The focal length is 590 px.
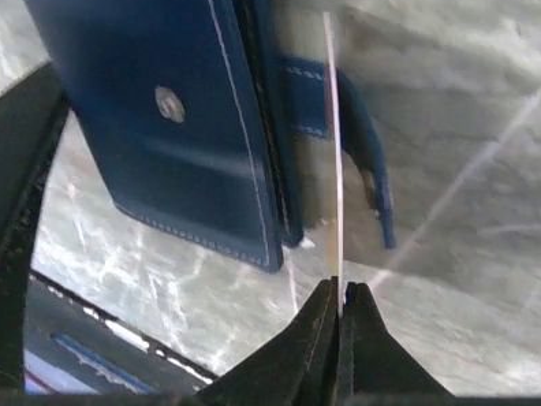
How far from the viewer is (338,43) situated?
0.443ft

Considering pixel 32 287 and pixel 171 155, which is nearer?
pixel 171 155

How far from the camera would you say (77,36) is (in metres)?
0.161

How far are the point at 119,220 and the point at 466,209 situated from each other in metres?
0.161

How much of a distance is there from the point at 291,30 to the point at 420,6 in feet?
0.114

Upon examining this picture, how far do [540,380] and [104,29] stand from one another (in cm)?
15.3

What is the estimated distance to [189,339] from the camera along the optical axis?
0.986 feet

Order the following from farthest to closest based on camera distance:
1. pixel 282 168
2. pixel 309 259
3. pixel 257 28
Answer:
pixel 309 259 > pixel 282 168 > pixel 257 28

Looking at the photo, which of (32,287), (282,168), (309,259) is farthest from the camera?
(32,287)

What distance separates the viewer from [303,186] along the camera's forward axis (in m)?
0.172

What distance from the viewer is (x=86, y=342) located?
0.398m

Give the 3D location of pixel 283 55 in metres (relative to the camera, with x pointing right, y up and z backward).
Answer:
(0.004, 0.036, -0.146)

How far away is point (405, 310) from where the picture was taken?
0.182m

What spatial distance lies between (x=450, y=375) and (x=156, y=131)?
12.1 cm

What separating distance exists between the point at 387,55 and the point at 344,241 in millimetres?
67

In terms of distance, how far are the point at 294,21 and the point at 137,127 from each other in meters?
0.057

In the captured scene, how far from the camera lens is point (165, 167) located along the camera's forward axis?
177mm

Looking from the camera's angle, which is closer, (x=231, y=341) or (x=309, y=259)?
(x=309, y=259)

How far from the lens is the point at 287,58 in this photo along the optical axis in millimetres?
145

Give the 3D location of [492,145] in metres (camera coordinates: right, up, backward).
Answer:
(0.049, 0.013, -0.126)

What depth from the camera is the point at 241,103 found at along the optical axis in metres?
0.142

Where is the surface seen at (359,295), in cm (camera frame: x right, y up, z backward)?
(2.0, -2.0, -12.7)
